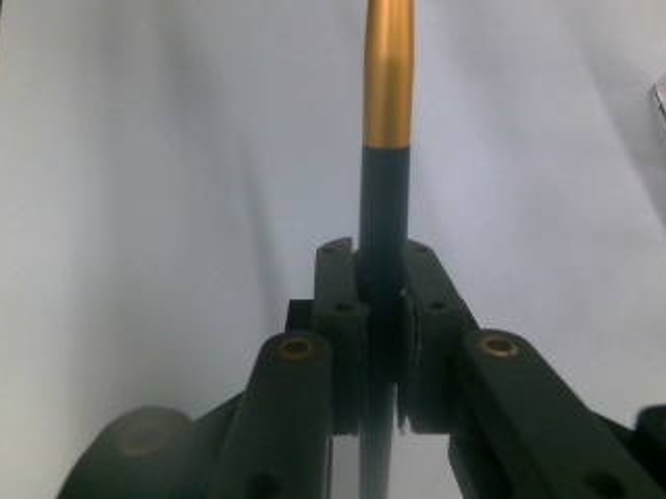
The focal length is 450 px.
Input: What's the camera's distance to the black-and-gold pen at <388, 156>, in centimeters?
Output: Maybe 6.6 cm.
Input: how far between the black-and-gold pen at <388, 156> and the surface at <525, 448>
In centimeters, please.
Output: That's roughly 4.1 cm.
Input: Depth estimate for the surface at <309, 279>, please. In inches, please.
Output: The camera is 6.7 in from the surface at <309, 279>.
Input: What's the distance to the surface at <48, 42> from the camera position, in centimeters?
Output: It's about 20.7 cm away.
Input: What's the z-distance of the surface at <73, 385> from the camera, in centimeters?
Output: Depth: 15.6 cm.
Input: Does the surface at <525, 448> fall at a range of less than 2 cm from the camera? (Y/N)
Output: N.
